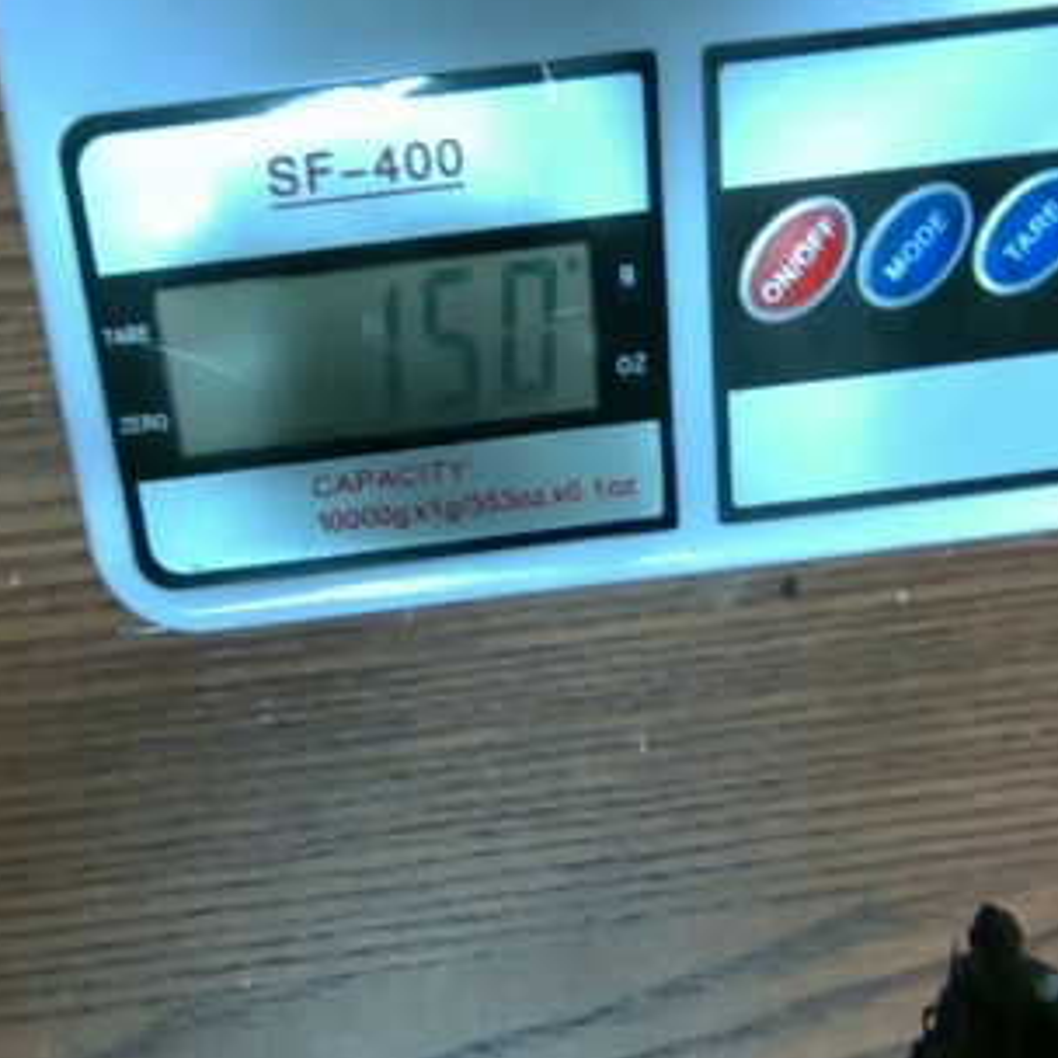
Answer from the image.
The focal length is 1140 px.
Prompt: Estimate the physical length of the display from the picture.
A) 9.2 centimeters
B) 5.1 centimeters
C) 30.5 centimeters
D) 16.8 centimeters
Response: B) 5.1 centimeters

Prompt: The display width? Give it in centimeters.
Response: 1.9 centimeters

